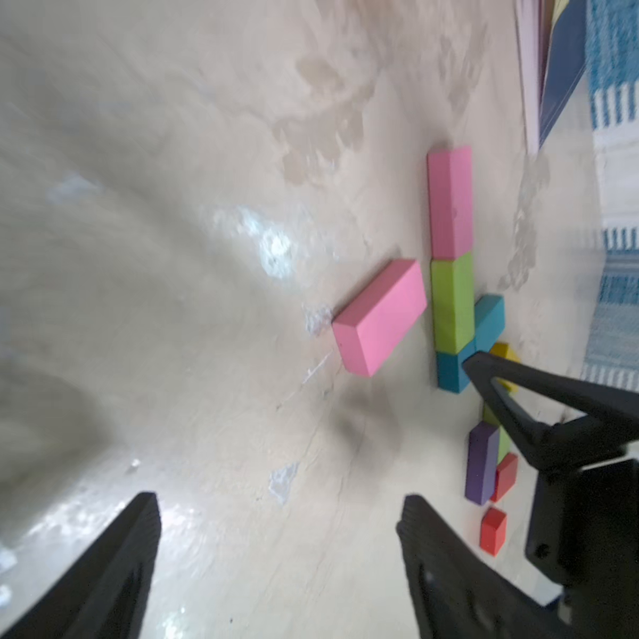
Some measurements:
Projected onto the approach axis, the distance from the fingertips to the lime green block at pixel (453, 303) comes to 13.8cm.
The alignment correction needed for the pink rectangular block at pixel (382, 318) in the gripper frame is 4.6cm to the right and 0.9cm up.
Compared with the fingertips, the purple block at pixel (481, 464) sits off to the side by 16.4cm to the right.
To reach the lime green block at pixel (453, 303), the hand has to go right.
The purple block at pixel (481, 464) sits 29.6cm from the camera.
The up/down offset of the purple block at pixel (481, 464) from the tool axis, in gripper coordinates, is 15.3cm down.
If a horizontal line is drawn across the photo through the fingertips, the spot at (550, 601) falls below it.
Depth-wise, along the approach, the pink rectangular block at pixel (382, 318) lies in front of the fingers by 8.6cm.
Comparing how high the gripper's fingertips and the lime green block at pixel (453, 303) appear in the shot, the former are lower.
